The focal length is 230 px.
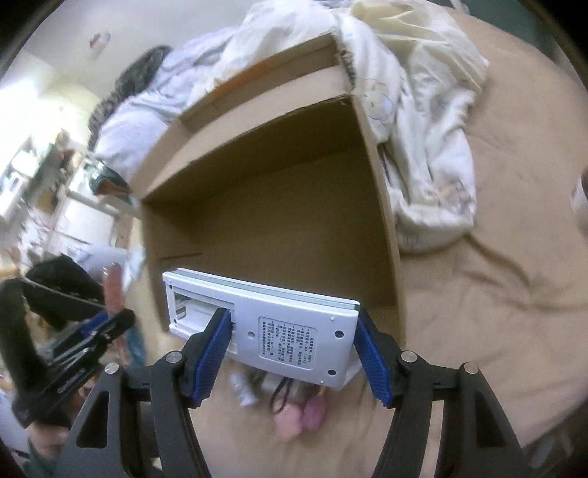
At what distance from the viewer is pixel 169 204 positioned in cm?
28.7

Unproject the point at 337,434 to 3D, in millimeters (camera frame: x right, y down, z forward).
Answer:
(50, 199, 188)

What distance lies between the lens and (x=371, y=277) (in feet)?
0.74

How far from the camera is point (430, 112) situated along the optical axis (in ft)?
0.70

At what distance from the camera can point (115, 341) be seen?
6.18 inches

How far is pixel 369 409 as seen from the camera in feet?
0.61

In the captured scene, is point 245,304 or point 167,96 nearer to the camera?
point 245,304

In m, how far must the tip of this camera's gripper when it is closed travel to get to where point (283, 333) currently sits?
0.02

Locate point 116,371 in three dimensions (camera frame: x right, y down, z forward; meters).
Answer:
(-0.068, 0.045, 0.059)

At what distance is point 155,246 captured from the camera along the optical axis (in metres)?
0.26

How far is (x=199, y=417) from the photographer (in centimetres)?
27.2

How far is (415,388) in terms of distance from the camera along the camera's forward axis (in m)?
0.06

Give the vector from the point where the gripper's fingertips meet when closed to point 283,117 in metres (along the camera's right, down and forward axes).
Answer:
(-0.007, -0.136, 0.014)

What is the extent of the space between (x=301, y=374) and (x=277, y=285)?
0.563 feet

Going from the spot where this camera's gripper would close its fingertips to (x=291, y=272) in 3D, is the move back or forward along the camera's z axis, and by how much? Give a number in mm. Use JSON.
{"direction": "forward", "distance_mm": 137}

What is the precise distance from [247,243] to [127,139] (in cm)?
44.6

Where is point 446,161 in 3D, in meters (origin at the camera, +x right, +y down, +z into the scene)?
(0.178, -0.107, 0.200)

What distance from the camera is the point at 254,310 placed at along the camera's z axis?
0.11 metres

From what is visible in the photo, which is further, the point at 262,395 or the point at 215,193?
the point at 215,193

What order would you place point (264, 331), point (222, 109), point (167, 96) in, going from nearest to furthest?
point (264, 331)
point (222, 109)
point (167, 96)

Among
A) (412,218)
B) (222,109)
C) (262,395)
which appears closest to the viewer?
(412,218)

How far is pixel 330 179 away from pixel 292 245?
0.285 feet

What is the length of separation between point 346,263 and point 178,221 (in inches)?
9.51

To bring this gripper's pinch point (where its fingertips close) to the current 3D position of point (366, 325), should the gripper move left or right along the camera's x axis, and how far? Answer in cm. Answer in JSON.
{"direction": "right", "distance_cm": 3.2}

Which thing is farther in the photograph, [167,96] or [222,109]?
[167,96]

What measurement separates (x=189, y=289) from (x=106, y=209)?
117.10 inches

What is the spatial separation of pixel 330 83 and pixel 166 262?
288 millimetres
